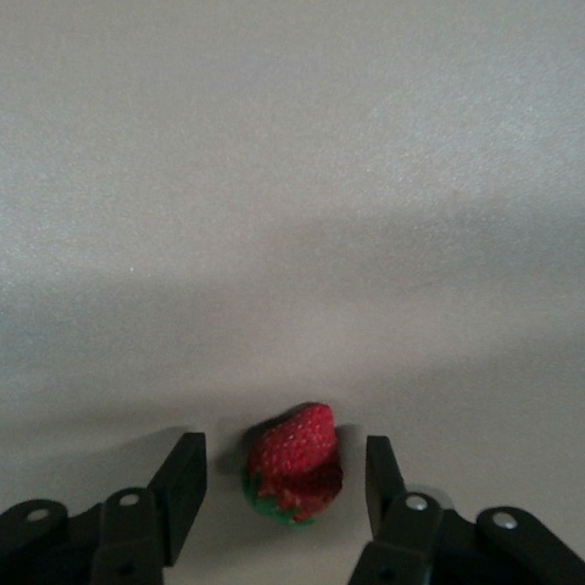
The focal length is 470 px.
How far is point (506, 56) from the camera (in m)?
0.156
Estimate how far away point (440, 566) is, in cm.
10.4
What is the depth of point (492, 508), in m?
0.111
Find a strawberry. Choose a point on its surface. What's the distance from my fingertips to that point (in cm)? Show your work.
Where the fingertips would meet: pixel (284, 476), depth ≈ 16.4 cm
Strawberry: pixel (293, 478), depth ≈ 14.6 cm
Ahead = object depth - fingertip depth = 14.6 - 16.4 = -1.8 cm
Right of the fingertips ≈ 0.4 cm
Down from the fingertips ≈ -0.6 cm
Total distance = sqrt(ahead^2 + right^2 + down^2) = sqrt((-1.8)^2 + 0.4^2 + (-0.6)^2) = 1.9 cm
